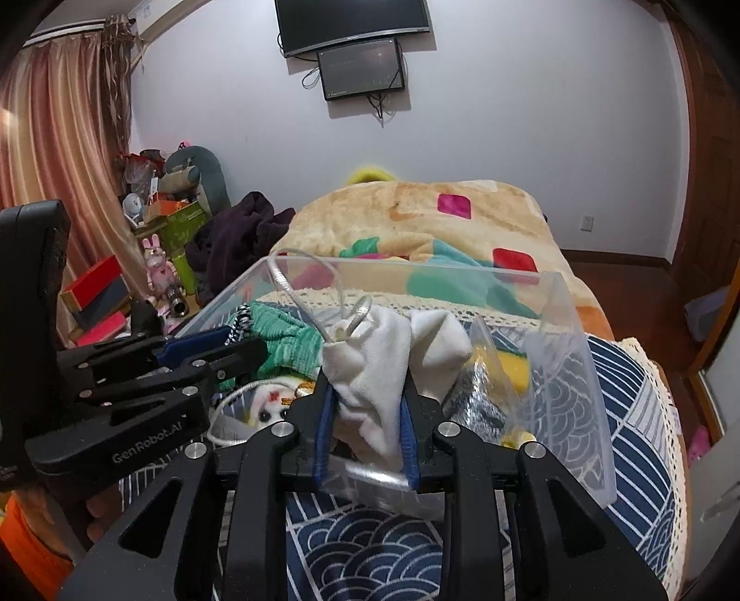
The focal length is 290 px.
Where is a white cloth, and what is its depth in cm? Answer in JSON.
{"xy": [366, 368], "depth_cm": 10.0}
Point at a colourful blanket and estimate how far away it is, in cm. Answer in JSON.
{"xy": [440, 224], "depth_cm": 56.1}
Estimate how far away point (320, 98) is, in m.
1.18
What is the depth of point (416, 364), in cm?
11.2
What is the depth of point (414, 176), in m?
1.37
